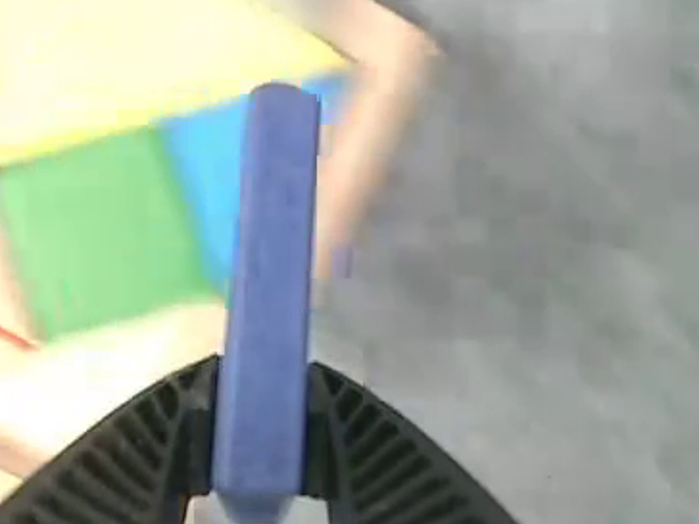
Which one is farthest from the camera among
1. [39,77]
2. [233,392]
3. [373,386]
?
[373,386]

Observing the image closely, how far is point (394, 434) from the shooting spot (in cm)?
10.9

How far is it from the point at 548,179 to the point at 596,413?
4.9 cm

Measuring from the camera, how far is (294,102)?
0.122 m

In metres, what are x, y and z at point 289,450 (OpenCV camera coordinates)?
(-0.008, 0.024, 0.110)

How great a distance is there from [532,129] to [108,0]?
84 mm

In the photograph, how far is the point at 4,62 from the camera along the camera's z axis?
0.508 feet

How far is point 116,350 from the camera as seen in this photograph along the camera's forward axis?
174mm

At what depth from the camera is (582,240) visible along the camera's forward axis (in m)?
0.177

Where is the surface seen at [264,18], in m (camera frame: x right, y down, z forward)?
(-0.016, -0.044, 0.157)

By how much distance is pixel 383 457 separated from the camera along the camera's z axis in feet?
0.343

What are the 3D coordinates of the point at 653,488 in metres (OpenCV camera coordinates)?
(0.062, 0.047, 0.187)

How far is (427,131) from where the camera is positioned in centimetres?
17.2

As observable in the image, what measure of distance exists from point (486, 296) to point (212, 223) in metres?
0.058

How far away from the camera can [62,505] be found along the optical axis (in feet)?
0.306

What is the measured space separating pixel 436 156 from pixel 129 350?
0.073 metres

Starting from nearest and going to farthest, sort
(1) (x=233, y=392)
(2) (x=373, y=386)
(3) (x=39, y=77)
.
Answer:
(1) (x=233, y=392) → (3) (x=39, y=77) → (2) (x=373, y=386)

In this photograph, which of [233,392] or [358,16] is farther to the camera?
[358,16]

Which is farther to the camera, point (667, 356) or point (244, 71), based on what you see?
point (667, 356)

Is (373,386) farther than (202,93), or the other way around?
(373,386)

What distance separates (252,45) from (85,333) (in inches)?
2.46

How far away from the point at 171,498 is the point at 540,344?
0.328 feet

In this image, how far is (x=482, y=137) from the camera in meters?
0.172
